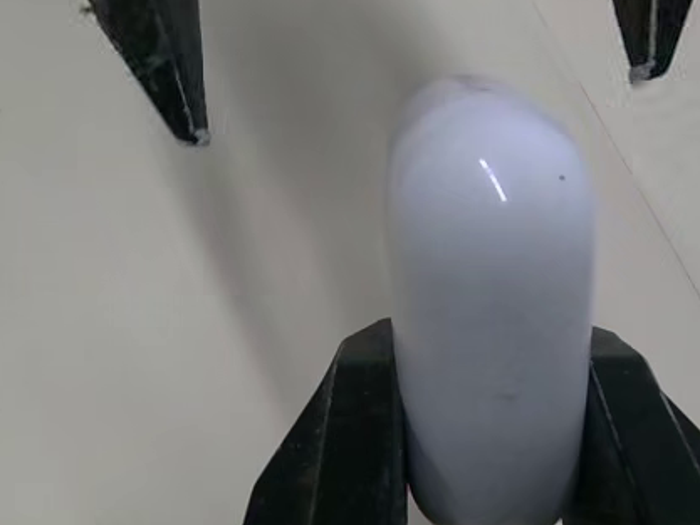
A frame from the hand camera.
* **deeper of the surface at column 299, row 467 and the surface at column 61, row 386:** The surface at column 61, row 386
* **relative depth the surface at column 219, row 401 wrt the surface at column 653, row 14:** 10.7 cm
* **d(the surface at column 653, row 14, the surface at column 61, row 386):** 17.0 cm
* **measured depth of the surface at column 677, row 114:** 29.2 cm
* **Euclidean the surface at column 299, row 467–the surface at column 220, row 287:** 15.1 cm
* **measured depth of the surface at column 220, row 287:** 21.0 cm
